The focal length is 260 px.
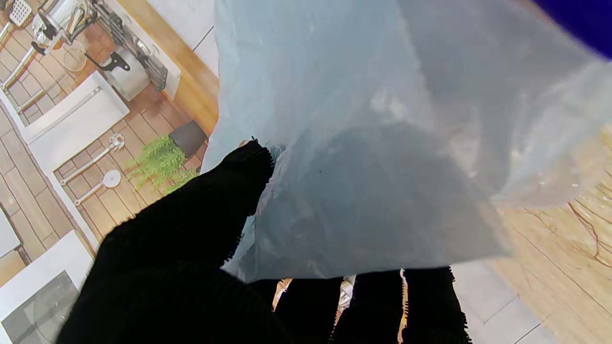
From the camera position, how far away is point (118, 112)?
46.5cm

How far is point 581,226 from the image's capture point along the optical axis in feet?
0.542

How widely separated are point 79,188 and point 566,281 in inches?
25.40

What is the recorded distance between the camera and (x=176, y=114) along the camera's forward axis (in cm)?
46.1

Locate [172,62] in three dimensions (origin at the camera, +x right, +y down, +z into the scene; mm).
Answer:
(-229, -214, 471)

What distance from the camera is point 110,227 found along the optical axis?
419 mm

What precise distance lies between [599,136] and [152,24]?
1.967 feet

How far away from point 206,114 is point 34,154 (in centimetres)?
30.9

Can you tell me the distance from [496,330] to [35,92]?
2.879ft

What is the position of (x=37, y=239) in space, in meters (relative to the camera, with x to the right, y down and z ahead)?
(-0.424, 0.094, 0.417)

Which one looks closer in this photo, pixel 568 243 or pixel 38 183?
pixel 568 243

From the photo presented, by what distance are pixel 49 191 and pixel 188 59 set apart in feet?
1.071

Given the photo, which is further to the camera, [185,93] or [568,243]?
[185,93]

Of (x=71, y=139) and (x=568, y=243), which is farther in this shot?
(x=71, y=139)

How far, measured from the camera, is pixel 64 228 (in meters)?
0.420

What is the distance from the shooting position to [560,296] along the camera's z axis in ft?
0.839

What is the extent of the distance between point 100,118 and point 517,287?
27.53 inches

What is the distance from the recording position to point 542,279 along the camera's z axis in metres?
0.262

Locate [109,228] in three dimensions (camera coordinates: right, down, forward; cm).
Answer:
(-30.6, 7.7, 41.8)

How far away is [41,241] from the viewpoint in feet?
1.365

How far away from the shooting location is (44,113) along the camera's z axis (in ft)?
1.535

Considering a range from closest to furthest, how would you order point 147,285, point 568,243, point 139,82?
point 147,285 → point 568,243 → point 139,82

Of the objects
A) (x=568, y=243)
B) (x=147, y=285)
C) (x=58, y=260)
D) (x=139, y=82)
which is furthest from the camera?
(x=139, y=82)
